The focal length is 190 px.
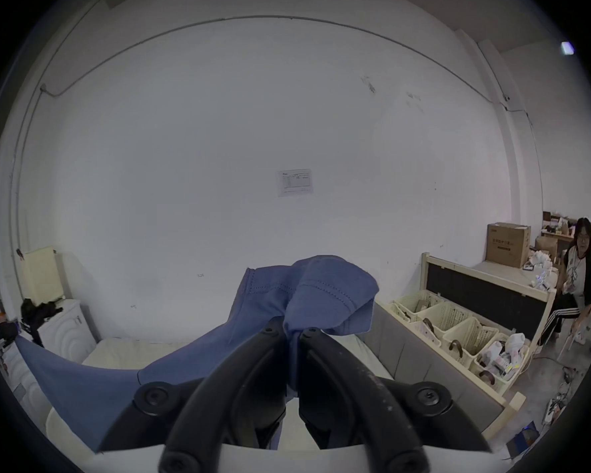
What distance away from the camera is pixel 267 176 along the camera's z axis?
3.689 ft

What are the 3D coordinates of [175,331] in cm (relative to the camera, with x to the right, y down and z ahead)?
(-88.2, 69.4, 108.9)

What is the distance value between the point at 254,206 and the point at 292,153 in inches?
16.70

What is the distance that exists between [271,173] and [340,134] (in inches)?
22.50

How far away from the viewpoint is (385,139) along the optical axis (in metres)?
1.255

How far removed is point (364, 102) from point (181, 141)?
1371 millimetres

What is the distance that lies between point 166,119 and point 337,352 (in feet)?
4.889

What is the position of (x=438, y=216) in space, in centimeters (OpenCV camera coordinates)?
(134.6, -18.5, 144.4)

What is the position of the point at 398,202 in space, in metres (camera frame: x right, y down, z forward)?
(0.812, -0.270, 1.334)

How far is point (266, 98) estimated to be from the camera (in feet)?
3.462

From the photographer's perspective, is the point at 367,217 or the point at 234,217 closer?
the point at 234,217

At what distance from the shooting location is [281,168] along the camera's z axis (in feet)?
3.728

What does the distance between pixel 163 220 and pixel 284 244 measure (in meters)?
0.804

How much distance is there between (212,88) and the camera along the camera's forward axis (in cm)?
96.1

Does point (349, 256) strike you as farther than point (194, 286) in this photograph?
Yes

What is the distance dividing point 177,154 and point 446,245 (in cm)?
241.3

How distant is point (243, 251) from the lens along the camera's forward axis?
1149mm

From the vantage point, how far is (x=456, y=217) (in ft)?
4.937

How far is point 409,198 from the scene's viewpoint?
135.3cm

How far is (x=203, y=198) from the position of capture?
1.058m

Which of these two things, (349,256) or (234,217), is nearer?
(234,217)
